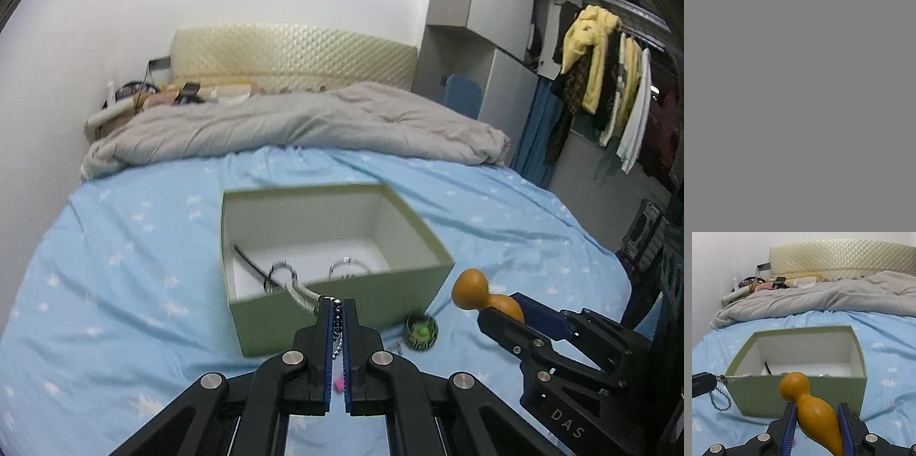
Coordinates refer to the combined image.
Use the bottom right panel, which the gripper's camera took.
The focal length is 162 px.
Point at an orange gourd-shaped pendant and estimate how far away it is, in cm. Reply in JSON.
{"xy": [814, 408], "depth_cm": 10.9}
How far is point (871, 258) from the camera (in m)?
1.41
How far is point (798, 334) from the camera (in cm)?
38.2
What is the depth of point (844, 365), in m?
0.42
